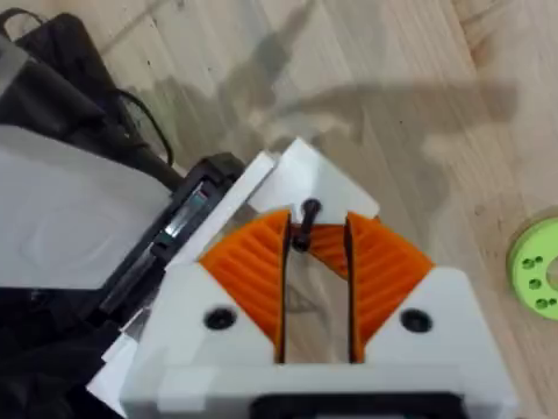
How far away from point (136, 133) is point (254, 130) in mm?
100

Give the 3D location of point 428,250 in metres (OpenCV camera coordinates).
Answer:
(0.124, 0.034, 0.345)

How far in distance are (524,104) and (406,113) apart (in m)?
0.09

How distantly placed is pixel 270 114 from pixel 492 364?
10.81 inches

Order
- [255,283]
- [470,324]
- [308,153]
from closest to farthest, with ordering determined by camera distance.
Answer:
[470,324] < [255,283] < [308,153]

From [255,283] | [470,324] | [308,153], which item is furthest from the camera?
[308,153]

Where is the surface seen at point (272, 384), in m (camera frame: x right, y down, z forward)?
(-0.001, 0.038, 0.094)

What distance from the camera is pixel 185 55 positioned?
1.133 ft

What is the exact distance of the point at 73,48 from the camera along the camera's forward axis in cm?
34.0

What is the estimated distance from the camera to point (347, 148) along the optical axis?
0.34 metres

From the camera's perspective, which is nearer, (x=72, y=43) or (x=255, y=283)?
(x=255, y=283)

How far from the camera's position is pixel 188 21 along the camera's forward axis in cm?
33.8

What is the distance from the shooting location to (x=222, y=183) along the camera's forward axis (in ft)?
0.60

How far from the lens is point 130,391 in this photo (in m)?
0.10

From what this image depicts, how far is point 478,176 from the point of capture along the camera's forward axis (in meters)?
0.32

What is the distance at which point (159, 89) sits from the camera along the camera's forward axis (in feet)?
1.17

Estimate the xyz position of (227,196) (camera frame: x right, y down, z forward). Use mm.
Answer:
(-22, -6, 184)

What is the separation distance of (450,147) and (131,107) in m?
0.26

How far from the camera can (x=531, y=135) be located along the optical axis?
307mm

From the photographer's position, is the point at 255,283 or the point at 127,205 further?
the point at 127,205

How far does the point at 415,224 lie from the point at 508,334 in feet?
0.41

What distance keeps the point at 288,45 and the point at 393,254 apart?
0.766ft
